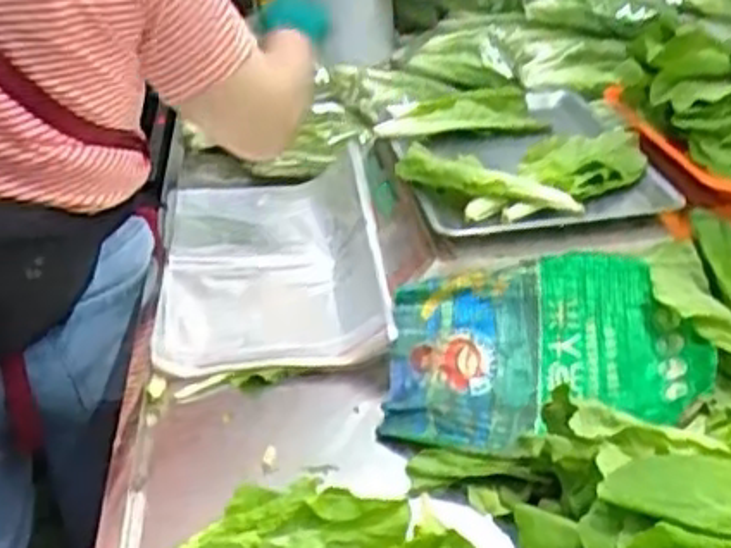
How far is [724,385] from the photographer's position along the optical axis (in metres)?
0.880

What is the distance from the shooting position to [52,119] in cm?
92.3

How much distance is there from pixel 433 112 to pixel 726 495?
0.650 meters

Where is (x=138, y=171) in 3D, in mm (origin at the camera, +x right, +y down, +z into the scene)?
(-235, -107, 1077)

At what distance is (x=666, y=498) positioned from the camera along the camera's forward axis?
54.3cm

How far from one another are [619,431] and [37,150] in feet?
1.885

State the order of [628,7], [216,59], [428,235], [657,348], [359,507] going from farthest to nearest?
[628,7] → [216,59] → [428,235] → [657,348] → [359,507]

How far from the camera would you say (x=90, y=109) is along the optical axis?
3.406ft

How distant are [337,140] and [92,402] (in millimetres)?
419

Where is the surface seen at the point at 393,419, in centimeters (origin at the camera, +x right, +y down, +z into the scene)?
(2.4, 12.4, 89.3)

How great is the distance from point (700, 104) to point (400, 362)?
0.421 meters

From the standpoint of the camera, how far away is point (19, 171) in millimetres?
973

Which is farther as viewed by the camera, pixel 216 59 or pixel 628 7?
pixel 628 7

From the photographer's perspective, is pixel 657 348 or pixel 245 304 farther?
pixel 245 304

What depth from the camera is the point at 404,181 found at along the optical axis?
1.050 meters

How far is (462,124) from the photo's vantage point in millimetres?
1083

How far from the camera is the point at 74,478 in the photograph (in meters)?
1.193

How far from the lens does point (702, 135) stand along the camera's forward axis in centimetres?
106.4

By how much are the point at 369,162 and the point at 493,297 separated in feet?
1.029

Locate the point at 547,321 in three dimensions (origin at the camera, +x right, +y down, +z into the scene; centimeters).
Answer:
(16.2, 4.2, 93.6)

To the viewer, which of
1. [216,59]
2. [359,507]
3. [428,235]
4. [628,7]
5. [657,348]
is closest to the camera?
[359,507]

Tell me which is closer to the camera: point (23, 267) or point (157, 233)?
point (23, 267)

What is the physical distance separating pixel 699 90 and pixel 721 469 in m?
0.623
